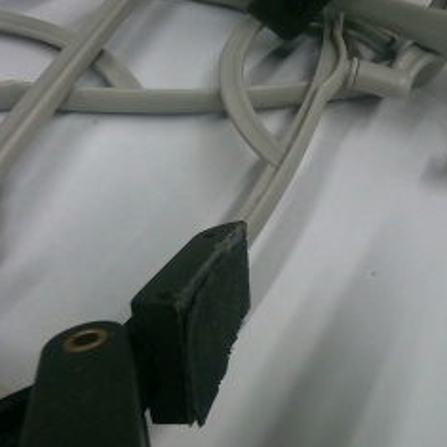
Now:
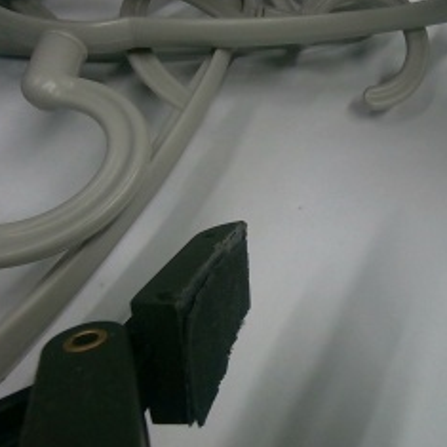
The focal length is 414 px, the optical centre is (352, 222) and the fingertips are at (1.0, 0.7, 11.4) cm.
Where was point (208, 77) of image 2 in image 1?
[302, 135]
